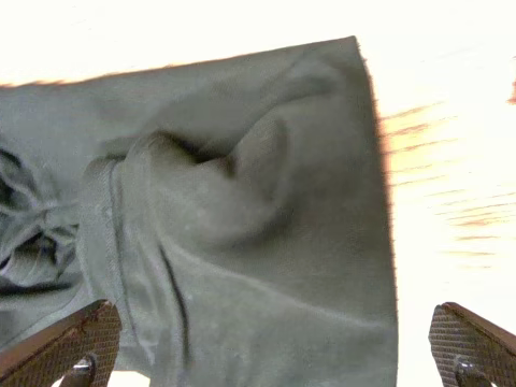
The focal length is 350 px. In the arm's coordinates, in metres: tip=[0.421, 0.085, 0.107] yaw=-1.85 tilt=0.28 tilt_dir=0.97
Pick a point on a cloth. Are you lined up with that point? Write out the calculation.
Cloth: pixel (168, 189)
Going straight down, the gripper lands at: (325, 196)
Gap right in the picture ≈ -0.085 m
Gap up in the picture ≈ 0.000 m
Picture right, in the arm's axes = (cos(yaw), sin(yaw)) = (cos(-1.85), sin(-1.85)) = (-0.276, -0.961)
Picture up, in the arm's axes = (-sin(yaw), cos(yaw)) = (0.961, -0.276)
Move = gap right × picture right + gap up × picture up = -0.085 × (-0.276, -0.961) + 0.000 × (0.961, -0.276) = (0.023, 0.082) m
Goal = tip + move = (0.421, 0.085) + (0.023, 0.082) = (0.444, 0.167) m
Length of the move = √(0.023² + 0.082²) = 0.085 m
Lined up (within 0.02 m)? 0.085 ≥ 0.02, so no
